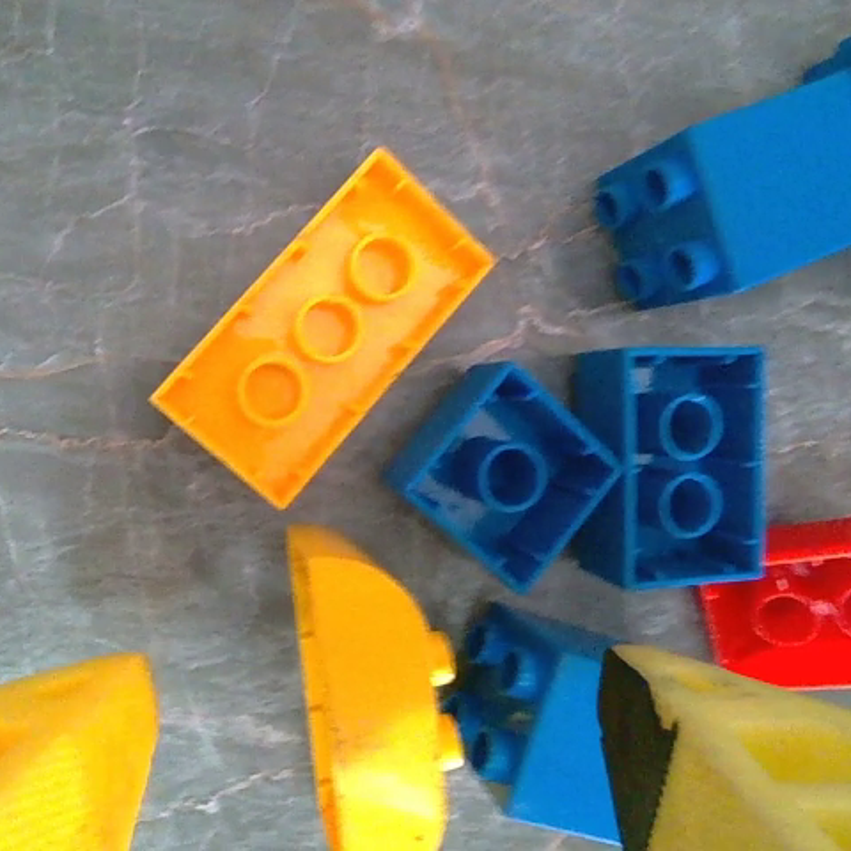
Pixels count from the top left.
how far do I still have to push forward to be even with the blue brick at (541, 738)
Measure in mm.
20 mm

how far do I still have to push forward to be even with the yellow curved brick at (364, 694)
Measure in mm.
16 mm

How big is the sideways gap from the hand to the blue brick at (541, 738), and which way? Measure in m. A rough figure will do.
right 0.03 m

